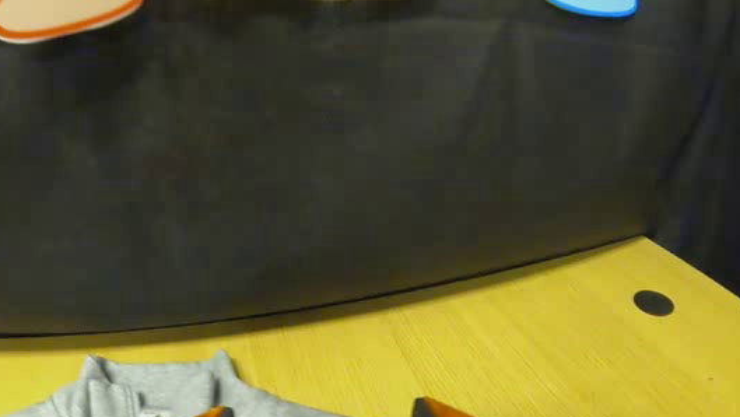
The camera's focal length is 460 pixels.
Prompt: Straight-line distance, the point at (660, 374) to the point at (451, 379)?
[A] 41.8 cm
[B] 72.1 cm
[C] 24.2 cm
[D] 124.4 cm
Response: C

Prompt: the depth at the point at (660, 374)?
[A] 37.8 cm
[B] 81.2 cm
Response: A

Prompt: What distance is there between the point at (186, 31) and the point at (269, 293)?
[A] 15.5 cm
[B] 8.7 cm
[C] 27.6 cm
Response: C

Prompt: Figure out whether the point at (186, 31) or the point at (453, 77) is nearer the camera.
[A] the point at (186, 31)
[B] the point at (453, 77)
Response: A

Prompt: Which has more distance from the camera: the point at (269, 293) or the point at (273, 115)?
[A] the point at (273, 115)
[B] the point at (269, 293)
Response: B

